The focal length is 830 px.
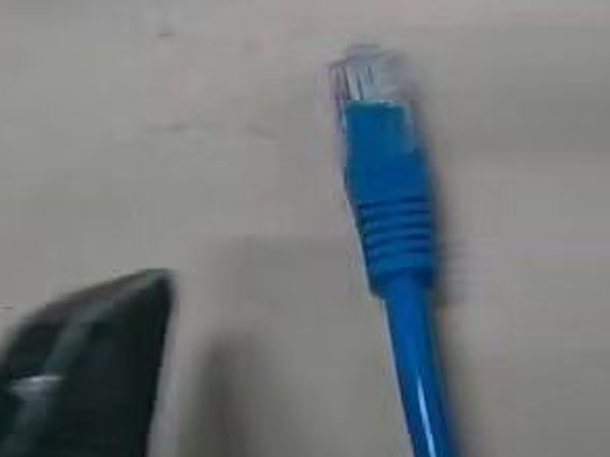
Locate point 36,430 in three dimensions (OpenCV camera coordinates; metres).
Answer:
(-0.021, 0.016, 0.067)

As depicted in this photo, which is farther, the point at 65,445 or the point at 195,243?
the point at 195,243

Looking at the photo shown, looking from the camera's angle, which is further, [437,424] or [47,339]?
[437,424]

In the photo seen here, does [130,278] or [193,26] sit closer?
[130,278]

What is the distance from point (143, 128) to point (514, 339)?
64 mm

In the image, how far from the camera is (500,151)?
0.401 feet

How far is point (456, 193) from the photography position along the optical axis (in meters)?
0.119

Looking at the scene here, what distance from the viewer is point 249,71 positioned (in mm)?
133

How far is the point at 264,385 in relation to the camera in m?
0.106

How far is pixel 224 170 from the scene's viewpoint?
4.87 inches

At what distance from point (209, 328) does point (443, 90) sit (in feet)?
0.172

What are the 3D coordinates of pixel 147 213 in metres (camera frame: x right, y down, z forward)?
(-0.022, -0.002, 0.121)

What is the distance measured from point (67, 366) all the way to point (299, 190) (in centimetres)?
5.5

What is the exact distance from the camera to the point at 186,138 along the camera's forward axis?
0.127 metres

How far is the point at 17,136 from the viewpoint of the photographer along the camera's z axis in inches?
5.05

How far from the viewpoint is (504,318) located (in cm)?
10.8
